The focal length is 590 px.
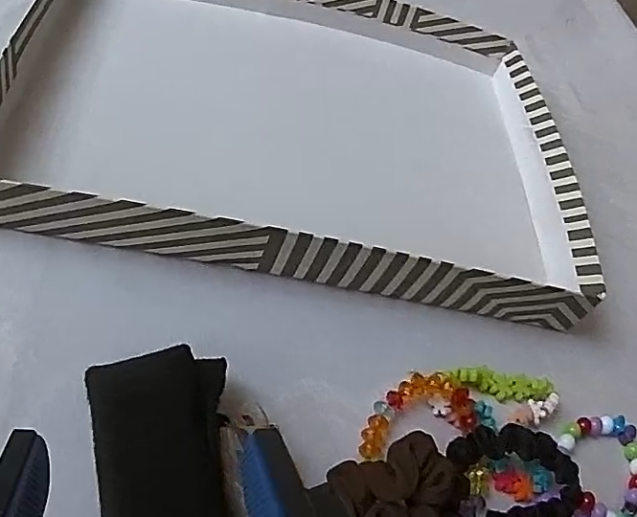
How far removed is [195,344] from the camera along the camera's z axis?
243 millimetres

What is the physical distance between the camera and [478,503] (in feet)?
0.770

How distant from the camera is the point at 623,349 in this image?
322 mm

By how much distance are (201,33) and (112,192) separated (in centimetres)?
15.1

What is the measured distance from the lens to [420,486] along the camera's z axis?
0.209 m

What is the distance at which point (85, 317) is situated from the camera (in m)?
0.234

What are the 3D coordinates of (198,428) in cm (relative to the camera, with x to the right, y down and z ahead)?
(-4.0, 5.8, 19.3)

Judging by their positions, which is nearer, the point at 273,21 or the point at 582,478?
the point at 582,478

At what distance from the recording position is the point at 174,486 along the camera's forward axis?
174mm

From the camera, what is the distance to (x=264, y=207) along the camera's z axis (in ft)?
0.970

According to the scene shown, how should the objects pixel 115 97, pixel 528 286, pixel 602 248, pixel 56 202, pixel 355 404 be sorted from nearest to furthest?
pixel 56 202, pixel 355 404, pixel 528 286, pixel 115 97, pixel 602 248

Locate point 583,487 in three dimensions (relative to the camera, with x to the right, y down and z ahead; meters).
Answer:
(0.142, 0.109, 0.262)

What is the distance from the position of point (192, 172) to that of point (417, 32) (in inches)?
8.68

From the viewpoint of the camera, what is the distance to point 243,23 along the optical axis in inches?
15.15

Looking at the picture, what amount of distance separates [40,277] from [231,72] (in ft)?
0.594

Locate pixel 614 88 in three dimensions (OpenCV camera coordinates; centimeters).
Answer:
(29.7, -16.1, 50.4)

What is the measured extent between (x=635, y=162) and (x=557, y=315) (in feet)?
0.787

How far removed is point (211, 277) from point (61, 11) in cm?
21.8

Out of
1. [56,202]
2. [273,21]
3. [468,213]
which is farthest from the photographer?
[273,21]

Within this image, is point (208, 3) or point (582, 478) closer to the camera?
point (582, 478)

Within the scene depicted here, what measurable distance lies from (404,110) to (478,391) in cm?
18.9

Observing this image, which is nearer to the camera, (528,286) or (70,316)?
(70,316)

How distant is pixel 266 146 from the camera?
0.320 m
